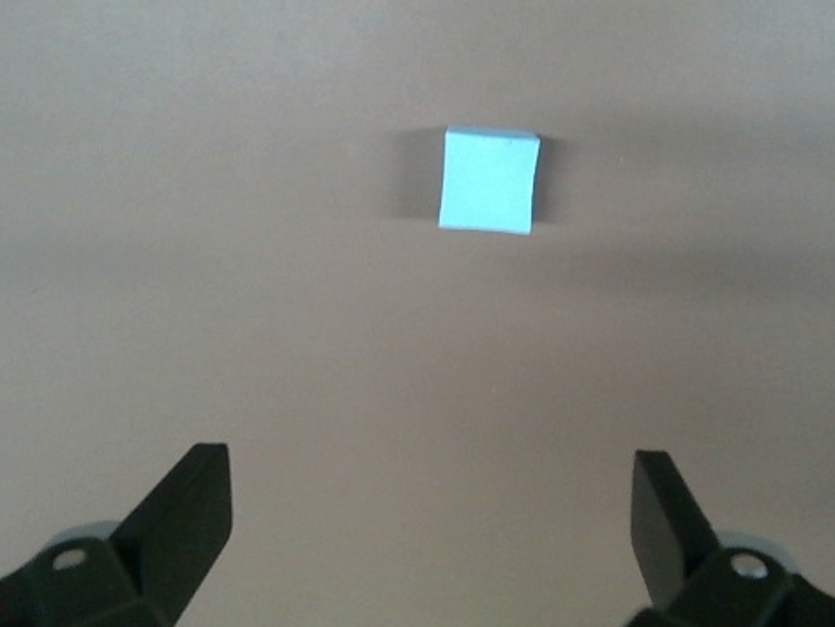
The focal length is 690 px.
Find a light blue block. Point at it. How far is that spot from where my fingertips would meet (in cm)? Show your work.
Where the fingertips would meet: at (432, 488), depth ≈ 16.4 cm
Light blue block: at (491, 161), depth ≈ 42.4 cm
Ahead = object depth − fingertip depth = 42.4 − 16.4 = 26.0 cm
Right of the fingertips ≈ 2.1 cm
Down from the fingertips ≈ -10.5 cm
Distance = √(ahead² + right² + down²) = √(26.0² + 2.1² + (-10.5)²) = 28.1 cm
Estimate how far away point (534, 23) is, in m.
0.465
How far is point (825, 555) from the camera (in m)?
0.552
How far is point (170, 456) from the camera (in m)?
0.539
